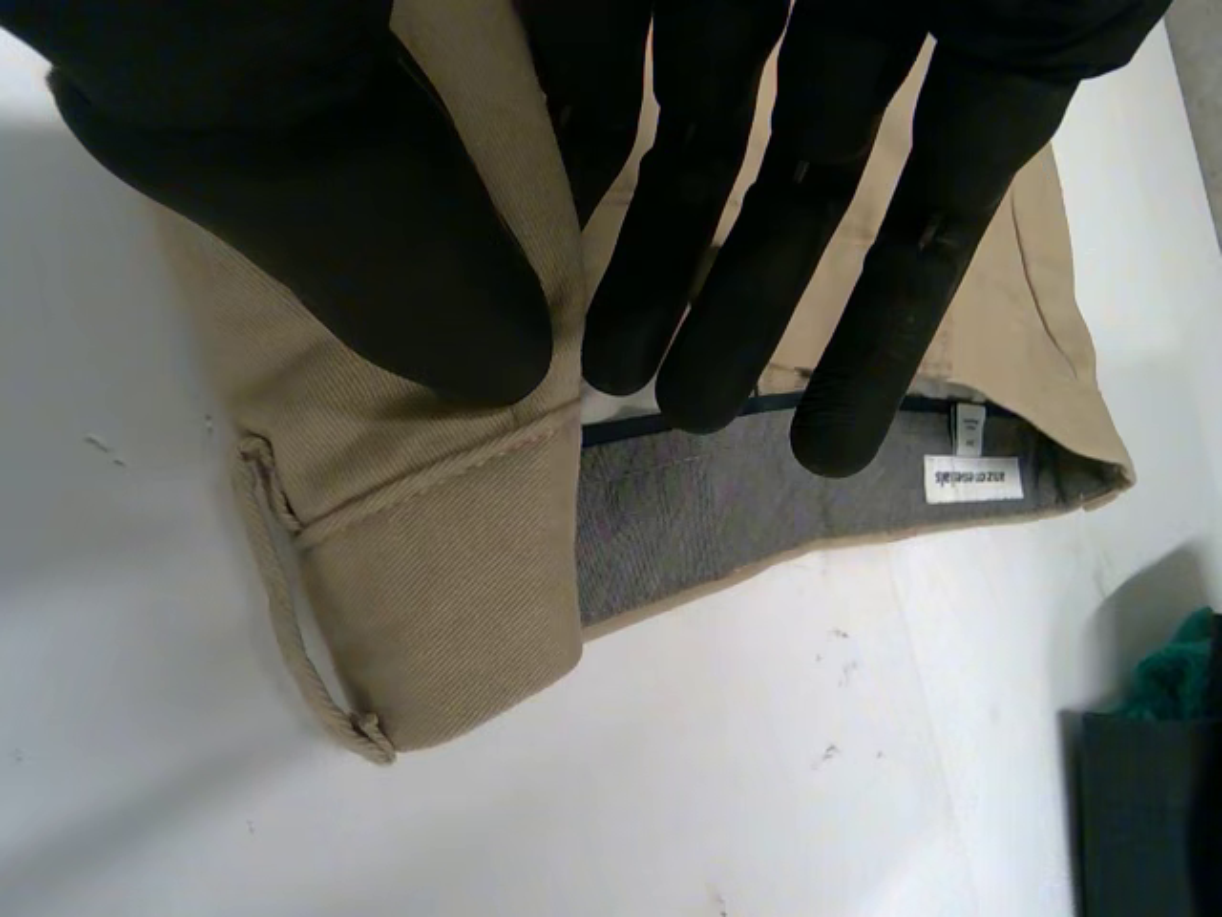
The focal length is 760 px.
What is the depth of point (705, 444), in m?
0.204
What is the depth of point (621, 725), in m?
0.177
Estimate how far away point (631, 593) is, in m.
0.183
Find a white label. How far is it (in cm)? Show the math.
Location: (969, 415)
Endpoints: (968, 456), (971, 404)
Size in pixels = √((971 − 968)² + (456 − 404)²) = 52 px
Physical size ≈ 2.1 cm
Distance = focal length × physical size / size in pixels = 760 × 2.1 / 52 = 30.7 cm
